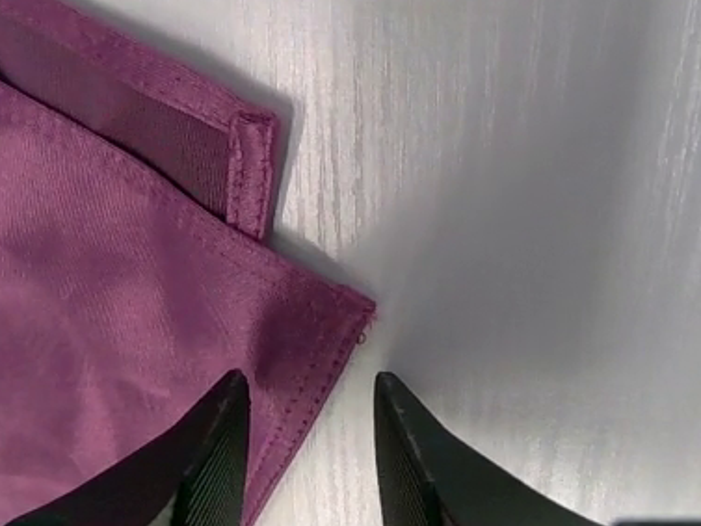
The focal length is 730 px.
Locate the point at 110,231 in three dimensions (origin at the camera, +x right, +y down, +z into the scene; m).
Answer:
(-0.051, -0.007, 0.153)

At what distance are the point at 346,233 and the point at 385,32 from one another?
0.037 metres

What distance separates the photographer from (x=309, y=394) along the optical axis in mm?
156

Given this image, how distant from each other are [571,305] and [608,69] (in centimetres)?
4.0

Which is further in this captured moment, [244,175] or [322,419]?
[322,419]

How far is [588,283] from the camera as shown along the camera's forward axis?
12.3cm

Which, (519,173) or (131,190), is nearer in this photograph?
(519,173)

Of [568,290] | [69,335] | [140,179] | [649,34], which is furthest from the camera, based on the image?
[69,335]

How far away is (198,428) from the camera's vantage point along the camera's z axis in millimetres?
108

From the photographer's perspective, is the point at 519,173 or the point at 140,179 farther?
the point at 140,179

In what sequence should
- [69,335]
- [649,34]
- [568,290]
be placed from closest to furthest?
[649,34] → [568,290] → [69,335]

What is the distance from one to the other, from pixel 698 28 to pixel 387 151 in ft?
0.162

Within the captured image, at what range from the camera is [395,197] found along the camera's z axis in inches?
5.11

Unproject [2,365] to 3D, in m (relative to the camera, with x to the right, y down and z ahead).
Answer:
(-0.091, 0.027, 0.184)

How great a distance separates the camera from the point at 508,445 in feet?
0.475

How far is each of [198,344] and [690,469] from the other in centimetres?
10.0

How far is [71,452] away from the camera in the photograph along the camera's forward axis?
187mm

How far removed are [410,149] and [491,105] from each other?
1.6cm

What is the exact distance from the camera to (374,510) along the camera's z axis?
0.555ft

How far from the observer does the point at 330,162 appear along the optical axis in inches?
5.18

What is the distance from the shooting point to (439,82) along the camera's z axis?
0.386 ft

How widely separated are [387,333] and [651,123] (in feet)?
0.202

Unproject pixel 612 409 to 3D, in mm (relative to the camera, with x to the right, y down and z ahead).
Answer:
(47, 27, 132)
